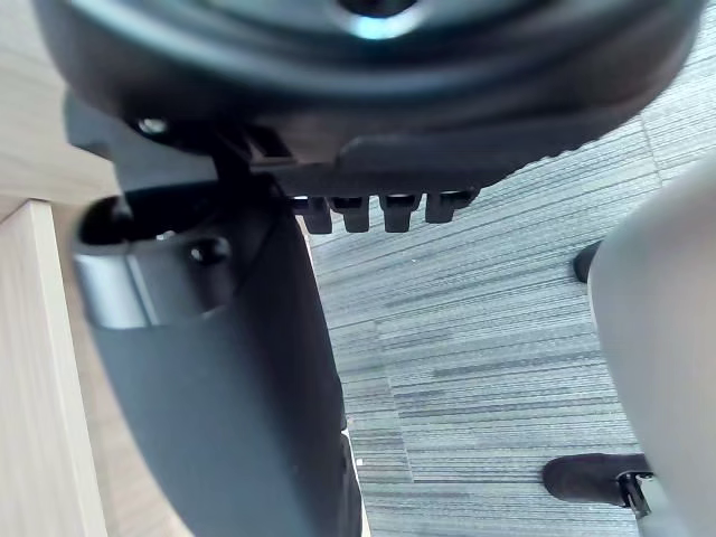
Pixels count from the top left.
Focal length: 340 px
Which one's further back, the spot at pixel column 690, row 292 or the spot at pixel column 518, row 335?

The spot at pixel column 518, row 335, it's more distant.

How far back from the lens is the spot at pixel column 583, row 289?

I'd estimate 51.4 cm.

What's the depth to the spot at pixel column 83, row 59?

Looks like 4.1 cm.

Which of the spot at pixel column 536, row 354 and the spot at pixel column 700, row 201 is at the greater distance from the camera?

The spot at pixel column 536, row 354 is further away.

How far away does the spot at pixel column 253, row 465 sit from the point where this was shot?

It's about 6.4 cm away.

